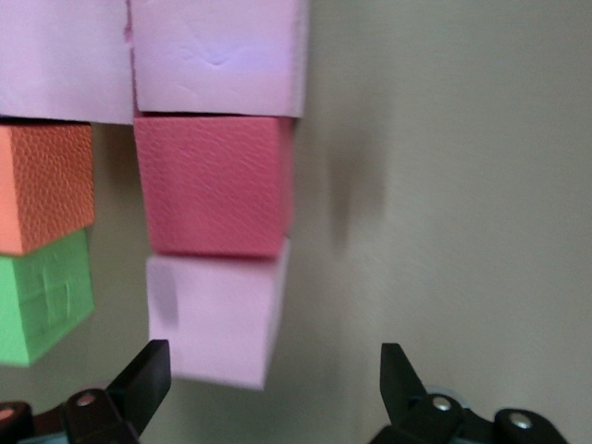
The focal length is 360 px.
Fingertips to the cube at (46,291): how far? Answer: 13.4 centimetres.
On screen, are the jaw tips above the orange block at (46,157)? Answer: No.
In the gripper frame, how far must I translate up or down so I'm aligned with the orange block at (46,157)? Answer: 9.5 centimetres up.
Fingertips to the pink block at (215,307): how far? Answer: 3.8 centimetres.
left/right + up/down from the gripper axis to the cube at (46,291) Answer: 12.8 centimetres left; 2.3 centimetres up.
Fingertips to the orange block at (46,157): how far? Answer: 14.9 centimetres.
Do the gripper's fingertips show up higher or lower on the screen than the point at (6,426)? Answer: Higher.
